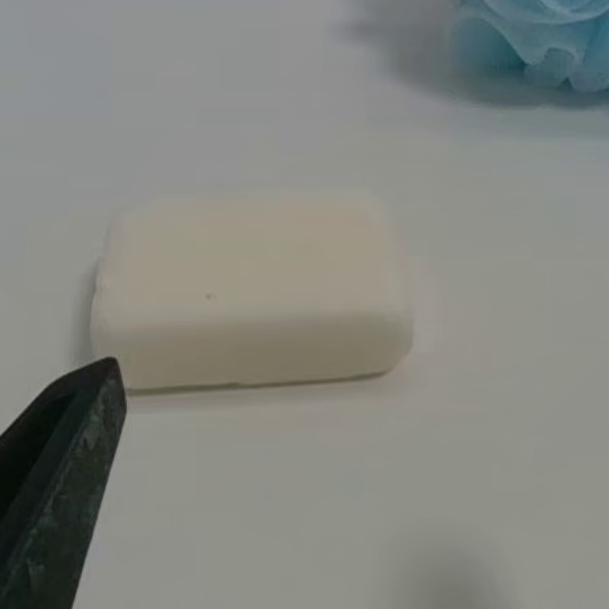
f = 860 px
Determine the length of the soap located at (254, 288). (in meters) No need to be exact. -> Measured along its longest side, the soap located at (254, 288) is about 0.08 m.
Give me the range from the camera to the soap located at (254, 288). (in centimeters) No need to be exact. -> The depth of the soap located at (254, 288) is 23 cm.
